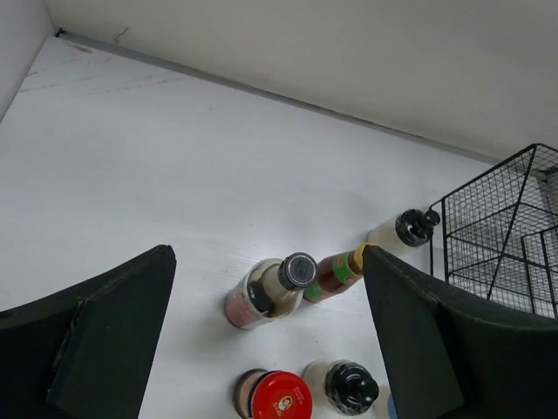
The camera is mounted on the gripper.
- What distance separates the red-lidded jar @ x=266, y=394 from the camera?
Options: 21.7 cm | 34.7 cm
- 34.7 cm
- Looking at the image, how far left or right of the fingertips is the red-lidded jar @ x=266, y=394?
- left: 1.0 cm
